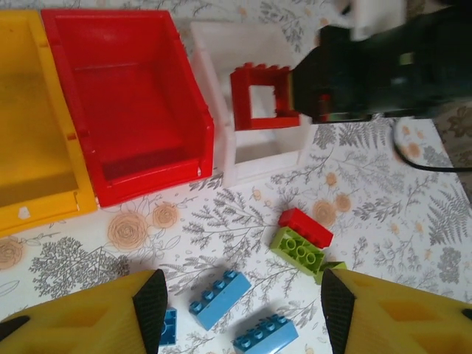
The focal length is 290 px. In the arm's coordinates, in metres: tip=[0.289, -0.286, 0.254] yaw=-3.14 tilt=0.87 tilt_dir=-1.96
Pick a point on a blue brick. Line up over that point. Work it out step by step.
Blue brick: at (217, 302)
Spot straight below the gripper: (150, 280)
Gap right in the image ≈ 0.063 m
Gap up in the image ≈ -0.021 m
Image right, in the arm's axes = (cos(yaw), sin(yaw)) = (cos(-3.14), sin(-3.14)) = (-1.000, -0.002)
Image up, in the arm's axes = (-sin(yaw), cos(yaw)) = (0.002, -1.000)
Move = gap right × image right + gap up × image up = 0.063 × (-1.000, -0.002) + (-0.021) × (0.002, -1.000) = (-0.063, 0.021) m
Target = tip + move = (0.289, -0.286) + (-0.063, 0.021) = (0.226, -0.265) m
Length of the move = √((-0.063)² + 0.021²) = 0.066 m
Lined up before moving (within 0.02 m)? 0.066 ≥ 0.02, so no
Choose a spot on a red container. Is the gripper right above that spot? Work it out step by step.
Red container: at (141, 118)
Spot straight below the gripper: (150, 280)
Gap right in the image ≈ -0.026 m
Gap up in the image ≈ 0.182 m
Image right, in the arm's axes = (cos(yaw), sin(yaw)) = (cos(-3.14), sin(-3.14)) = (-1.000, -0.002)
Image up, in the arm's axes = (-sin(yaw), cos(yaw)) = (0.002, -1.000)
Move = gap right × image right + gap up × image up = -0.026 × (-1.000, -0.002) + 0.182 × (0.002, -1.000) = (0.026, -0.182) m
Target = tip + move = (0.289, -0.286) + (0.026, -0.182) = (0.315, -0.468) m
Length of the move = √(0.026² + (-0.182)²) = 0.184 m
Lined up (within 0.02 m)? 0.184 ≥ 0.02, so no
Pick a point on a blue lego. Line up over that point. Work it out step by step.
Blue lego: at (167, 335)
Spot straight below the gripper: (150, 280)
Gap right in the image ≈ 0.018 m
Gap up in the image ≈ -0.050 m
Image right, in the arm's axes = (cos(yaw), sin(yaw)) = (cos(-3.14), sin(-3.14)) = (-1.000, -0.002)
Image up, in the arm's axes = (-sin(yaw), cos(yaw)) = (0.002, -1.000)
Move = gap right × image right + gap up × image up = 0.018 × (-1.000, -0.002) + (-0.050) × (0.002, -1.000) = (-0.018, 0.050) m
Target = tip + move = (0.289, -0.286) + (-0.018, 0.050) = (0.271, -0.236) m
Length of the move = √((-0.018)² + 0.050²) = 0.053 m
Lined up before moving (within 0.02 m)? 0.053 ≥ 0.02, so no
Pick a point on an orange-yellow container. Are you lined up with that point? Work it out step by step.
Orange-yellow container: at (45, 184)
Spot straight below the gripper: (150, 280)
Gap right in the image ≈ -0.110 m
Gap up in the image ≈ 0.091 m
Image right, in the arm's axes = (cos(yaw), sin(yaw)) = (cos(-3.14), sin(-3.14)) = (-1.000, -0.002)
Image up, in the arm's axes = (-sin(yaw), cos(yaw)) = (0.002, -1.000)
Move = gap right × image right + gap up × image up = -0.110 × (-1.000, -0.002) + 0.091 × (0.002, -1.000) = (0.110, -0.091) m
Target = tip + move = (0.289, -0.286) + (0.110, -0.091) = (0.399, -0.377) m
Length of the move = √(0.110² + (-0.091)²) = 0.143 m
Lined up (within 0.02 m)? 0.143 ≥ 0.02, so no
